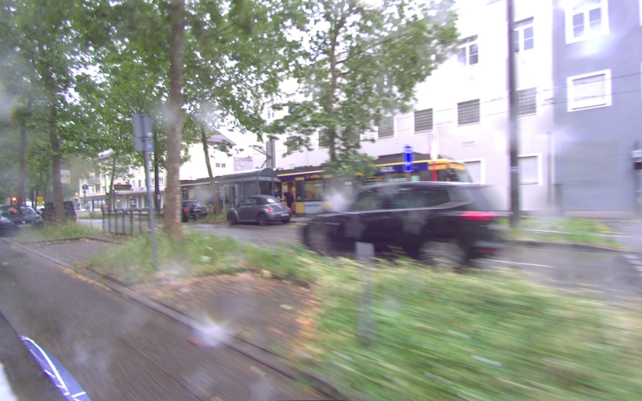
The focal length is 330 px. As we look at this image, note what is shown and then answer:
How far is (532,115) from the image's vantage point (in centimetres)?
1918

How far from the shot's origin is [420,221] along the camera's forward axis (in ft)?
19.9

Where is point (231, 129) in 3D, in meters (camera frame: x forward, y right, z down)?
(24.27, -6.12, -4.94)

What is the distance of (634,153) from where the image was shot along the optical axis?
53.2ft

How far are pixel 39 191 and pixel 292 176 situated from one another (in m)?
50.6

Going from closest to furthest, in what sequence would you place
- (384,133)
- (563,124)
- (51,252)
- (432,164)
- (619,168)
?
1. (51,252)
2. (432,164)
3. (619,168)
4. (563,124)
5. (384,133)

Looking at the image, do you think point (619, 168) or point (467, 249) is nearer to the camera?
point (467, 249)

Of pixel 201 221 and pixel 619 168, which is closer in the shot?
pixel 201 221

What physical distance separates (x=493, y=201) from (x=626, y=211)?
16760mm

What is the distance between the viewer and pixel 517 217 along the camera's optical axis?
518 cm

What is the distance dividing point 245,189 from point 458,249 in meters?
16.1

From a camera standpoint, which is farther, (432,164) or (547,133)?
(547,133)

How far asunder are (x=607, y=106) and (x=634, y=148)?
2.44 m

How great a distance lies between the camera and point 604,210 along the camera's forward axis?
17.1 m

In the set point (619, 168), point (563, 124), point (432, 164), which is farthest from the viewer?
point (563, 124)

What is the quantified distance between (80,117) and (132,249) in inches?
731

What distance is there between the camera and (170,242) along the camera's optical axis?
6.90 meters

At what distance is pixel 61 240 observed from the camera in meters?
12.2

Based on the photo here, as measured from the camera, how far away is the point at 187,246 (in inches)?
278

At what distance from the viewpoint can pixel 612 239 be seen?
8.42 metres

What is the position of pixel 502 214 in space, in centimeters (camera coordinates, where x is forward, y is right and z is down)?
(536, 300, 24)

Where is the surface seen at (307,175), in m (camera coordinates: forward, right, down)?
(19.86, -0.53, -1.37)

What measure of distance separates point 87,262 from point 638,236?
14.5 meters
